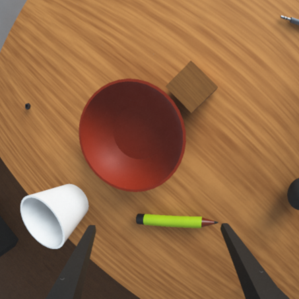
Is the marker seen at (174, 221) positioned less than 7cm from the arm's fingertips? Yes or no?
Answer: no
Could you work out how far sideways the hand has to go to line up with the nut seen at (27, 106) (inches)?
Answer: left by 8.0in
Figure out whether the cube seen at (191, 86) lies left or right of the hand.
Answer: right
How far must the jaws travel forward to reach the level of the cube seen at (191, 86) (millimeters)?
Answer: 102mm
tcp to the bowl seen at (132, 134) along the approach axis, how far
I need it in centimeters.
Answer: 14.8cm
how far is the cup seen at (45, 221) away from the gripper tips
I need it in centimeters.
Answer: 23.5cm
